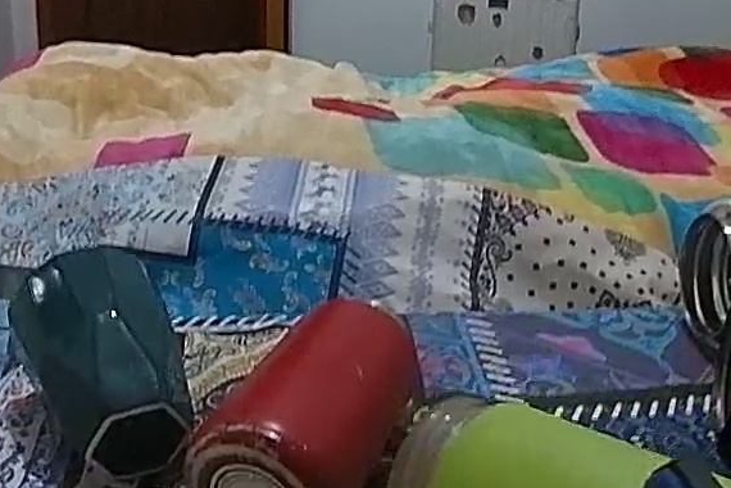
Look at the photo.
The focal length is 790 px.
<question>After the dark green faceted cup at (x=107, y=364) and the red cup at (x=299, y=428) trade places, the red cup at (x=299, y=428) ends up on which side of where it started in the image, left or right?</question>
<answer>left</answer>
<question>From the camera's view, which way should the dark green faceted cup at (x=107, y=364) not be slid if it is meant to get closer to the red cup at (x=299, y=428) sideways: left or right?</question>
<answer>left</answer>
